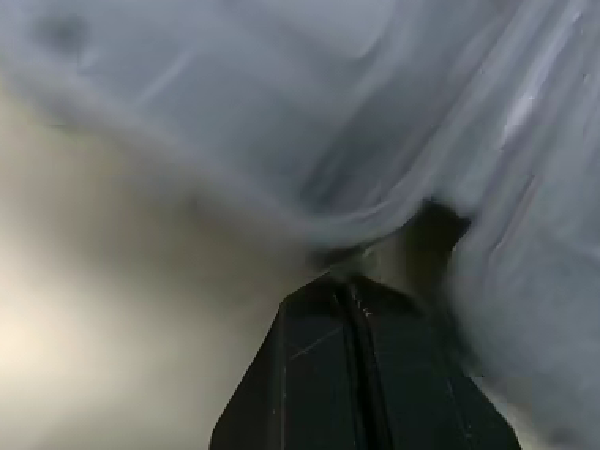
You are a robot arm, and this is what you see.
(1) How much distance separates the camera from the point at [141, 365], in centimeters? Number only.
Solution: 9.5
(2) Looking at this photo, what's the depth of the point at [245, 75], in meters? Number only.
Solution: 0.107
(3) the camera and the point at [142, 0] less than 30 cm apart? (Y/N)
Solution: Y
